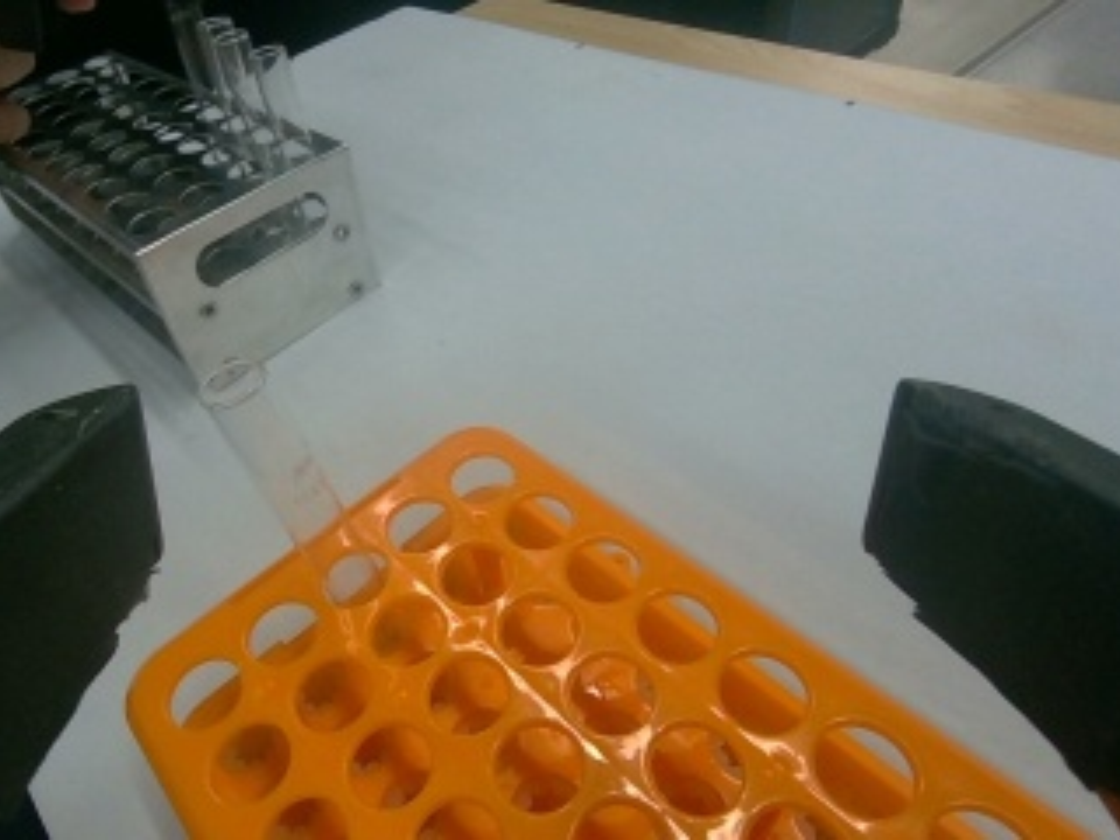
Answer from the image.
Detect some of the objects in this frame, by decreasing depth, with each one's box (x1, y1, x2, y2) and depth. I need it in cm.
1. clear glass test tube: [210, 28, 273, 172]; 30.9 cm
2. clear glass test tube: [252, 46, 312, 168]; 30.4 cm
3. orange plastic test tube rack: [130, 430, 1082, 840]; 17.7 cm
4. clear glass test tube: [200, 360, 343, 550]; 15.3 cm

